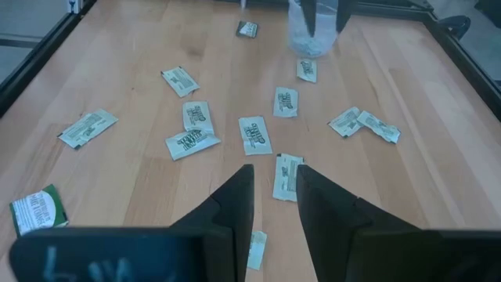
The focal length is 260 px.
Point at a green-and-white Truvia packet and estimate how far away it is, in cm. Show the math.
Pixel: (197, 121)
Edges: (183, 117), (210, 117)
Apparent size = 210 - 183 = 27 px
Actual size ≈ 3.6 cm
Distance from the camera = focal length × actual size / apparent size = 260 × 3.6 / 27 = 34.7 cm
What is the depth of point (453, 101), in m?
0.42
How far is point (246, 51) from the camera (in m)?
0.45
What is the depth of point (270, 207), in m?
0.28
